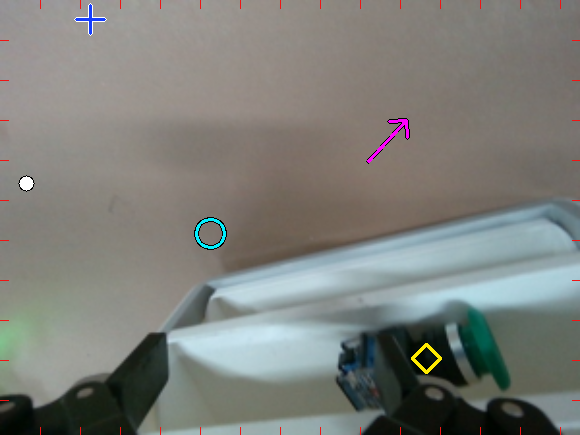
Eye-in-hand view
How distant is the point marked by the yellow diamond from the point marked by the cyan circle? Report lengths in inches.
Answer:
I get 7.7 in.
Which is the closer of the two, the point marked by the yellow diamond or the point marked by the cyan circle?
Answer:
The point marked by the yellow diamond is in front.
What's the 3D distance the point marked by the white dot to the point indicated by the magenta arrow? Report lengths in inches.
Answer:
Straight line: 13.3 in.
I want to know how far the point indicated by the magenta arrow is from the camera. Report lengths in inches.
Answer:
Its depth is about 9.2 in.
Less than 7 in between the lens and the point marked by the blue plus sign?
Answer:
No
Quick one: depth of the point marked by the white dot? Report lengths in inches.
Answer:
Approximately 12.7 in.
